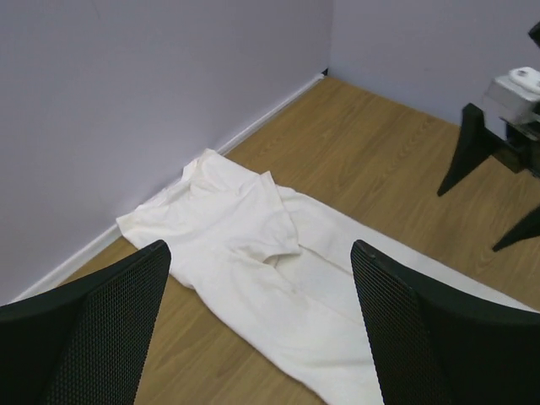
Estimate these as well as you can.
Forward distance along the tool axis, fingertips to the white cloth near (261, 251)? About 212 millimeters.
